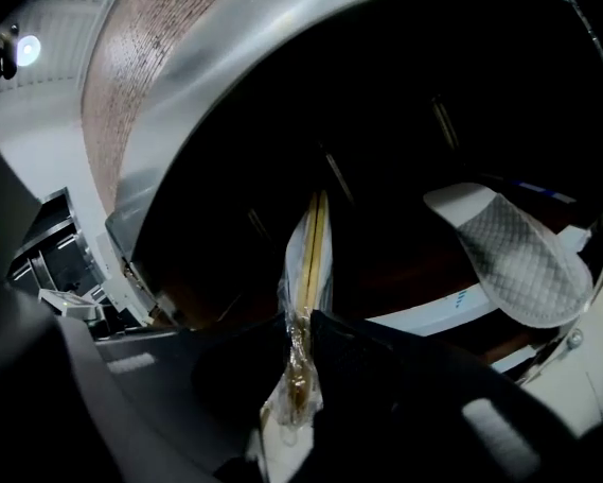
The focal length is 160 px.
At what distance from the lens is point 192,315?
12.59 inches

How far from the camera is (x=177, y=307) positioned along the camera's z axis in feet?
0.97

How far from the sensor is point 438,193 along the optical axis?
243 mm

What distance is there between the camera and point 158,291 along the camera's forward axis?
0.895ft

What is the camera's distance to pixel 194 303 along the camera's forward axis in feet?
1.11

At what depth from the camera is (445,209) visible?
197 millimetres

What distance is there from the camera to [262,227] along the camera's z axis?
62.8cm

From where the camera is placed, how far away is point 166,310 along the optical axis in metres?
0.28

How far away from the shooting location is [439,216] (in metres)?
0.20
